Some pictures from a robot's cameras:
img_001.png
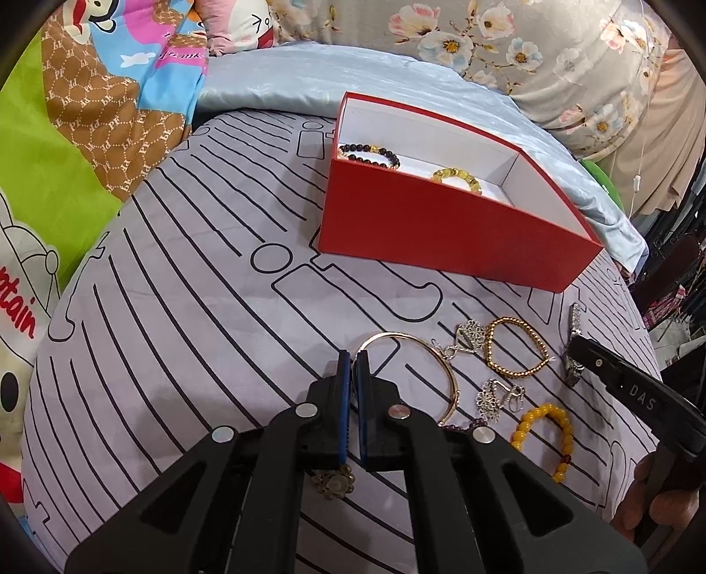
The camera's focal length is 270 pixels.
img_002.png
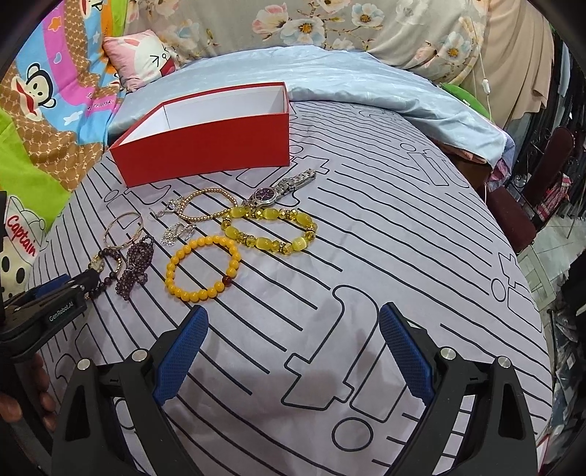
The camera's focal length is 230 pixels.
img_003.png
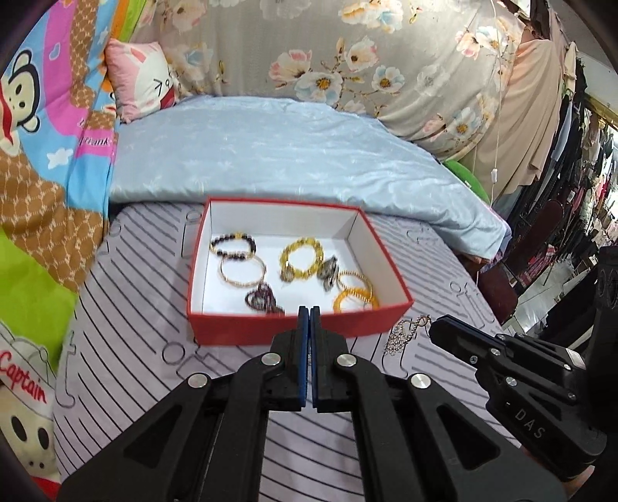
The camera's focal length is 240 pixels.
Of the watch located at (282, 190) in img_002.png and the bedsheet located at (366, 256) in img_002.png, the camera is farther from the watch.
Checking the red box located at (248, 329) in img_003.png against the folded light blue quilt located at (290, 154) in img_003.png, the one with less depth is the red box.
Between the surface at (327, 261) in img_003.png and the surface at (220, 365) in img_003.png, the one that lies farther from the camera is the surface at (327, 261) in img_003.png.
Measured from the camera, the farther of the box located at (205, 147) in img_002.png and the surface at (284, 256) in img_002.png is the box located at (205, 147) in img_002.png.
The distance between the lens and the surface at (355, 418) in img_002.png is 11 cm.
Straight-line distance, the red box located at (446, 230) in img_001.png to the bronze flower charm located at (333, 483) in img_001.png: 15 cm.
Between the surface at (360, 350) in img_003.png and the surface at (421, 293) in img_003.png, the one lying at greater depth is the surface at (421, 293) in img_003.png.
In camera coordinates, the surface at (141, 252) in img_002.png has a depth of 18 cm.
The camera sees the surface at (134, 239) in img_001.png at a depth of 14 cm.
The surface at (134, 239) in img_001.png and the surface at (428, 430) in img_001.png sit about 21 cm from each other.
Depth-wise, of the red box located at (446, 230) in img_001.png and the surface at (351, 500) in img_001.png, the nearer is the surface at (351, 500) in img_001.png.
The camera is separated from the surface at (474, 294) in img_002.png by 15 cm.
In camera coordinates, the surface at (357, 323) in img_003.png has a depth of 24 cm.
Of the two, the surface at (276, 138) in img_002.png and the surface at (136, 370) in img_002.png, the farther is the surface at (276, 138) in img_002.png.
